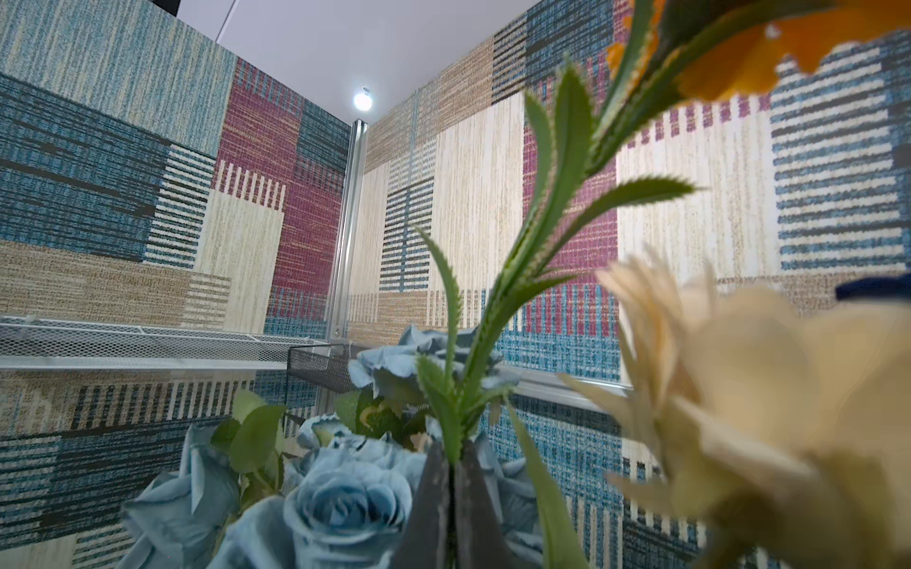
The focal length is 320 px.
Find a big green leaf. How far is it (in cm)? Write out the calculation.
Position in the image: (251, 451)
Endpoints: (236, 433), (275, 442)
Size in pixels = √((275 - 236)² + (442 - 433)²) = 40 px
Real size ≈ 2.2 cm
Distance = focal length × real size / size in pixels = 320 × 2.2 / 40 = 17.6 cm
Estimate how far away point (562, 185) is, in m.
0.076
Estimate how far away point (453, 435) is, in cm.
8.6
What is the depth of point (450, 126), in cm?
62.8
